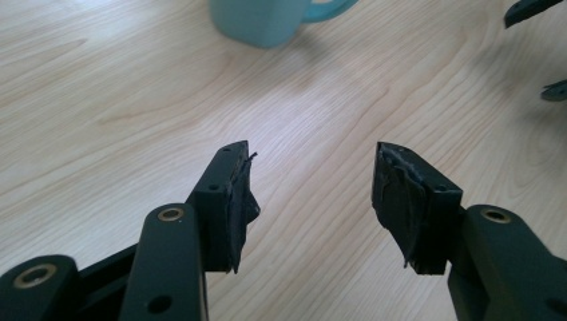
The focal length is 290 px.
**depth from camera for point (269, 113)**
Approximately 204 millimetres.

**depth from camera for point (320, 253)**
Approximately 177 millimetres.

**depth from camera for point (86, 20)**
Approximately 195 millimetres.

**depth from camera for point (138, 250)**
Approximately 61 millimetres.

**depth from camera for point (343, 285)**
Approximately 173 millimetres.

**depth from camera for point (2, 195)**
Approximately 147 millimetres.

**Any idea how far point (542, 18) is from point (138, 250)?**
They're about 480 millimetres apart.

